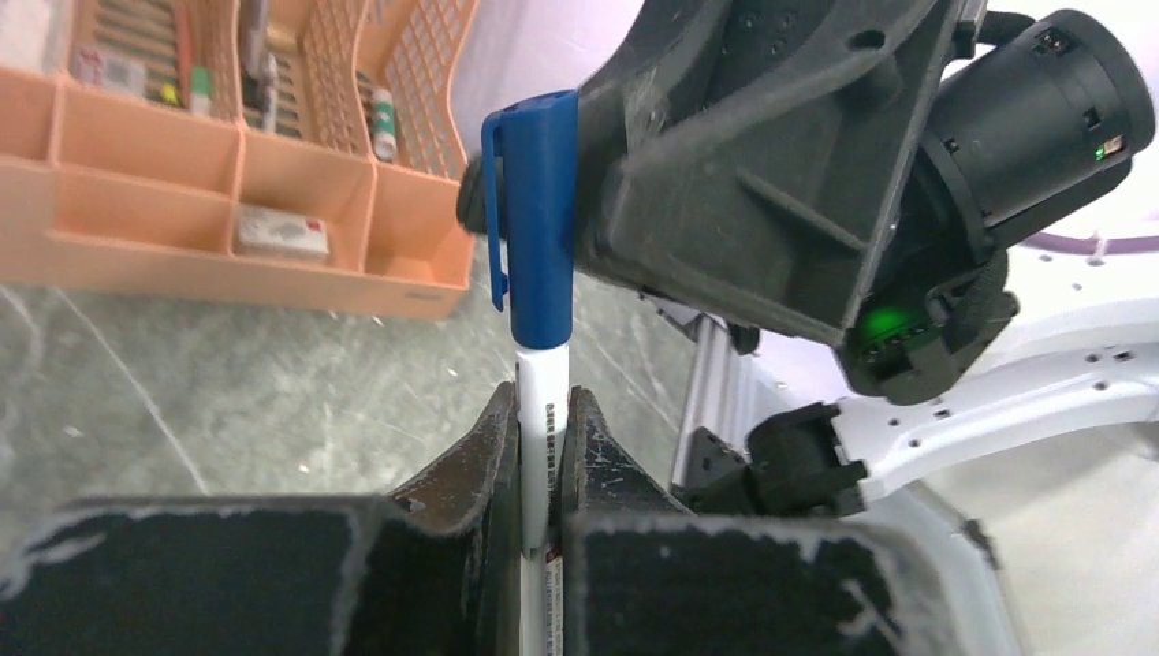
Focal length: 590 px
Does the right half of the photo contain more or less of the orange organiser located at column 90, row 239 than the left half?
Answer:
less
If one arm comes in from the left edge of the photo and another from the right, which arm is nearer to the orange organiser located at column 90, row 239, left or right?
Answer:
left
